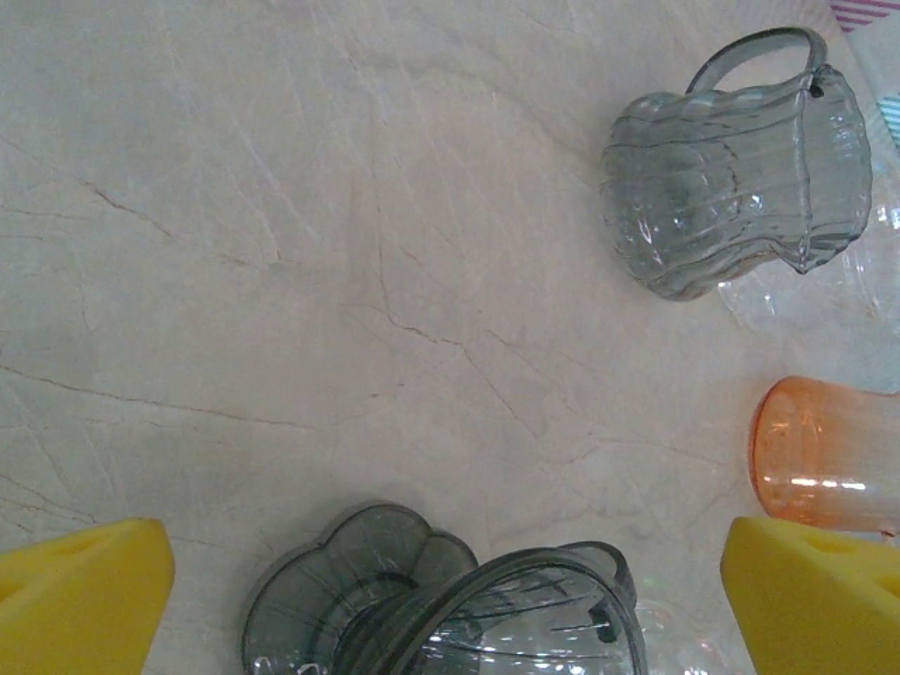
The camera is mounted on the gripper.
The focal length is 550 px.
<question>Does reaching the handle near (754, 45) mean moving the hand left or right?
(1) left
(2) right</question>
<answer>(2) right</answer>
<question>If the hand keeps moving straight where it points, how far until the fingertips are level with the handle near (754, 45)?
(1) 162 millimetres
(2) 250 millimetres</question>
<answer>(2) 250 millimetres</answer>
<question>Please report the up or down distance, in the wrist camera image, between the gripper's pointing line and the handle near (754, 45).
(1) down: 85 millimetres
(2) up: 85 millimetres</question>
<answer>(2) up: 85 millimetres</answer>
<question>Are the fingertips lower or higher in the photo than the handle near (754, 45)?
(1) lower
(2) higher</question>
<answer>(1) lower</answer>
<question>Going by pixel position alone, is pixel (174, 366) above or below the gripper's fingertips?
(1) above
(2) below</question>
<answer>(1) above</answer>
